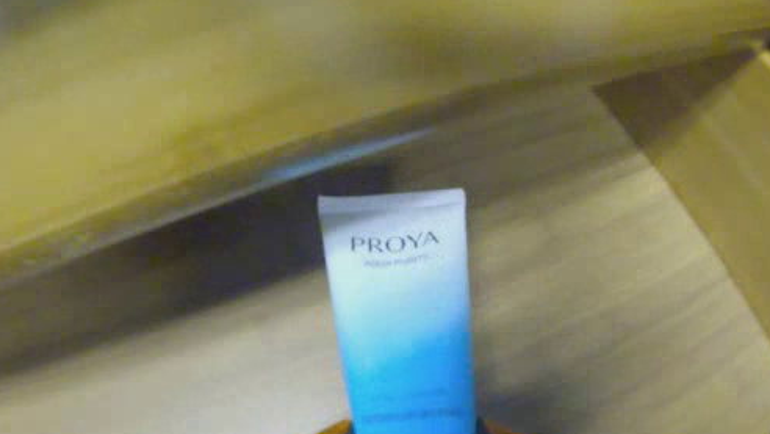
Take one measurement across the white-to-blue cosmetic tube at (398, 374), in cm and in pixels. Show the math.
True size ≈ 3.8 cm
Opposite edges: (344, 378), (473, 370)
Apparent size = √((473 - 344)² + (378 - 370)²) = 129 px
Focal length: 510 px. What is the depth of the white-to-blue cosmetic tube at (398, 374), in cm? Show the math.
Distance from the camera = focal length × true size / apparent size = 510 × 3.8 / 129 = 15.0 cm
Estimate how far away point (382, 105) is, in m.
0.11
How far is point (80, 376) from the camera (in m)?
0.19
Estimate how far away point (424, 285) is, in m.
0.15
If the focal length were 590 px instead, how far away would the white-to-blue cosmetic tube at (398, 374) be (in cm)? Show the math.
Distance from the camera = focal length × true size / apparent size = 590 × 3.8 / 129 = 17.4 cm
